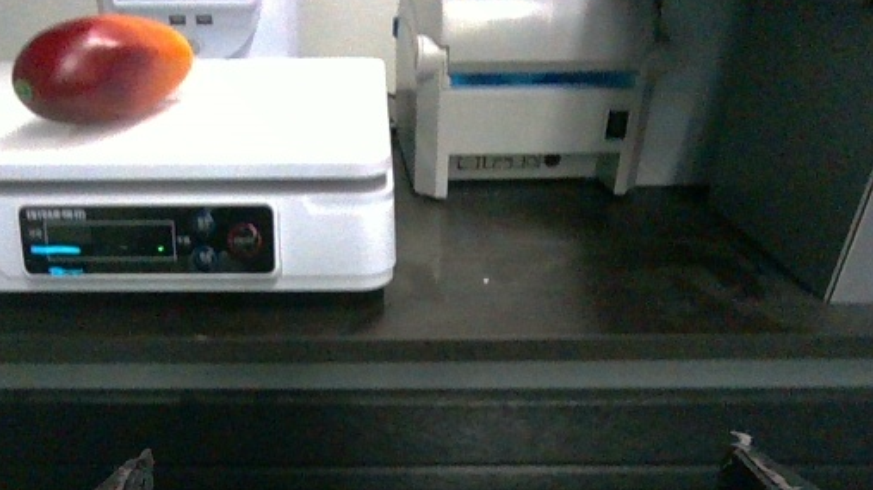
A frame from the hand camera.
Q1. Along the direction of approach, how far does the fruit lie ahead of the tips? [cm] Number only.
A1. 31.2

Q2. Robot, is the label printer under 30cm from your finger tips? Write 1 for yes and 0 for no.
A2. 0

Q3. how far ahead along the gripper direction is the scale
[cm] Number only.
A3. 26.0

